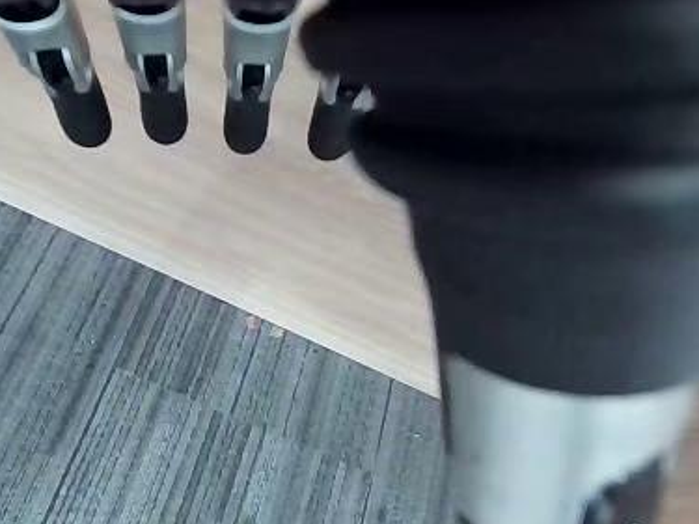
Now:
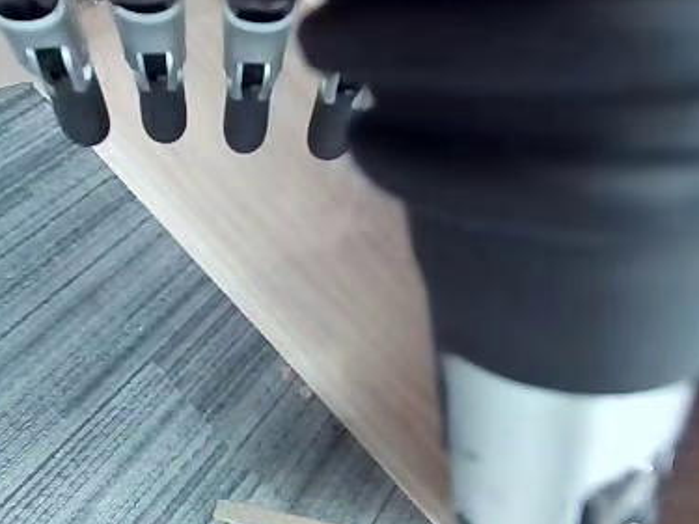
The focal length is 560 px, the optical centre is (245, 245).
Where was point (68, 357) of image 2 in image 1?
[31, 399]
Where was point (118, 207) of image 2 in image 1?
[20, 235]
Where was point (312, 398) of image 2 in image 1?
[284, 334]
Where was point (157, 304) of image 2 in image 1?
[100, 312]
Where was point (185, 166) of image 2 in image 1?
[68, 169]
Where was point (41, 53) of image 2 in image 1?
on the gripper
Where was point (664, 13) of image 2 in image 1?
on the gripper
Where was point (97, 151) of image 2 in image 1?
out of view
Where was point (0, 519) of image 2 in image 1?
out of view
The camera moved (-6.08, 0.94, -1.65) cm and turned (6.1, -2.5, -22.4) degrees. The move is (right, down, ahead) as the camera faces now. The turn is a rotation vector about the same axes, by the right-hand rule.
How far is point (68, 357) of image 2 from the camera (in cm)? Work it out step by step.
In image 1: (31, 399)
Lens distortion: small
Without the rotation = (31, 399) rotated by (-6.1, 2.5, 22.4) degrees = (-1, 369)
Parallax in x = -1 - 68 = -69 px
Pixels from centre = -1 - 245 = -246 px
Depth = (focal length × move right - pixels from centre × move ahead) / parallax = (560 × (-6.08) - (-246) × (-1.65)) / (-69) = (-3404.8 - 405.9) / (-69) = -3810.7 / (-69) = 55.2 cm
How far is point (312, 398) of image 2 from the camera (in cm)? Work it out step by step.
In image 1: (284, 334)
Lens distortion: small
Without the rotation = (284, 334) rotated by (-6.1, 2.5, 22.4) degrees = (260, 408)
Parallax in x = 260 - 312 = -52 px
Pixels from centre = 260 - 245 = 15 px
Depth = (focal length × move right - pixels from centre × move ahead) / parallax = (560 × (-6.08) - 15 × (-1.65)) / (-52) = (-3404.8 - (-24.75)) / (-52) = -3380.05 / (-52) = 65.0 cm
